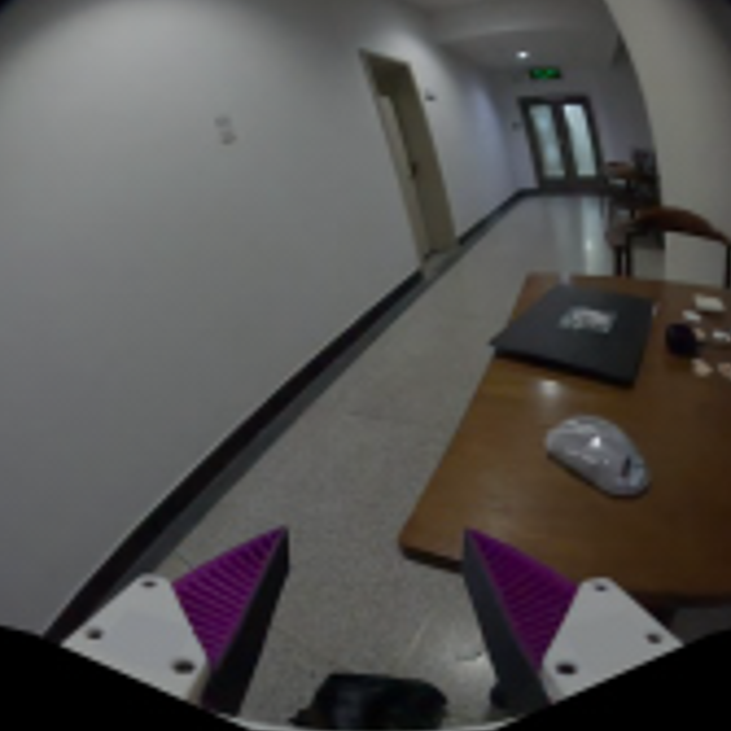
The corridor floor at (321, 457) and the dark mouse mat at (575, 330) differ in depth, and the closer of them is the dark mouse mat.
Of the pair pixel (291, 623) and pixel (203, 120), the one farther out is pixel (203, 120).
The camera is separated from pixel (579, 326) by 1.8 feet.
The camera is separated from pixel (80, 571) by 3.6 feet.
Of pixel (317, 501) and pixel (553, 242), the shallower in depth is pixel (317, 501).
